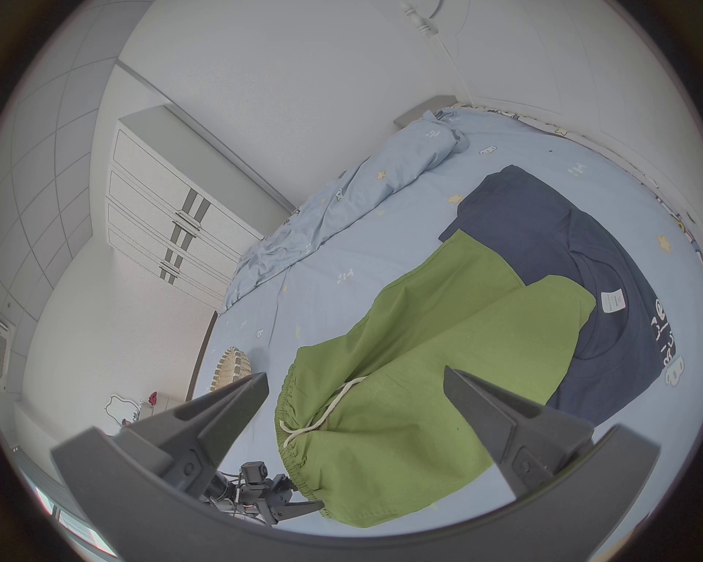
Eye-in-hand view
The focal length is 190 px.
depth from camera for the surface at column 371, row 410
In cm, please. 24 centimeters
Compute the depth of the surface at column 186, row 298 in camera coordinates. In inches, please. 74 inches
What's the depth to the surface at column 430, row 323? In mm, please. 279 millimeters
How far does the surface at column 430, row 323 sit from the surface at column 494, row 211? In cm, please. 25 centimeters
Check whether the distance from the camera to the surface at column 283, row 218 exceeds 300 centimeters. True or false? false
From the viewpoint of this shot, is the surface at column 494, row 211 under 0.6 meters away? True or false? true
